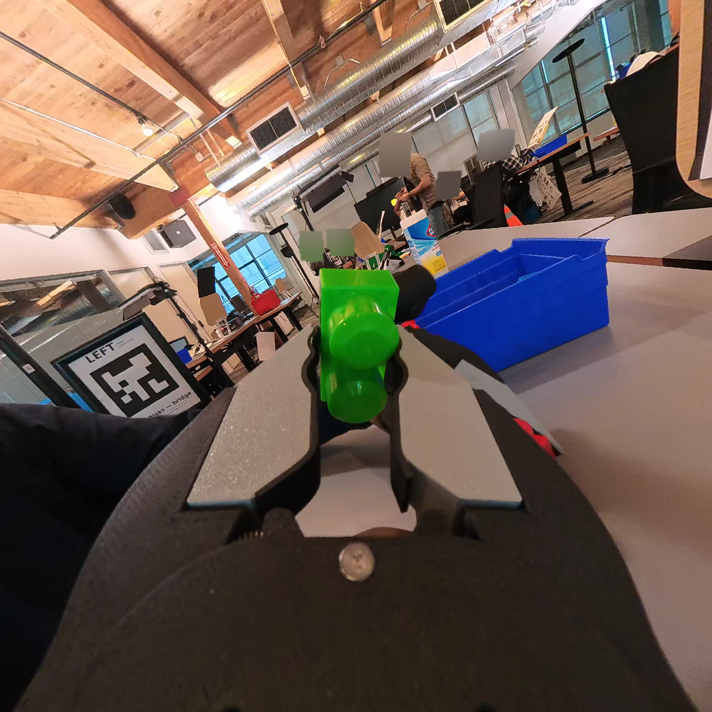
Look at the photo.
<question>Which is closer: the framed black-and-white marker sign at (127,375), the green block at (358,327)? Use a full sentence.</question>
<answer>Looking at the framed black-and-white marker sign at (127,375) and the green block at (358,327), what sits nearer the lens is the green block.</answer>
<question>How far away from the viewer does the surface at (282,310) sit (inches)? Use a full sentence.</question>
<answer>Measured from the camera, the surface at (282,310) is 144.9 inches away.</answer>
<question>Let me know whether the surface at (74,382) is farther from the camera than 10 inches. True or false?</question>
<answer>true</answer>
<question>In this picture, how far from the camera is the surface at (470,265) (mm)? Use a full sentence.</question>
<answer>From where the picture was taken, the surface at (470,265) is about 518 millimeters away.</answer>
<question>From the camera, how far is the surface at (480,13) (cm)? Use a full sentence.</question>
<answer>The camera is separated from the surface at (480,13) by 348.0 centimeters.</answer>
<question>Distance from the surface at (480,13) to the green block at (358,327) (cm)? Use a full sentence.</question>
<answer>Between the green block at (358,327) and the surface at (480,13), the distance is 541.5 centimeters.</answer>
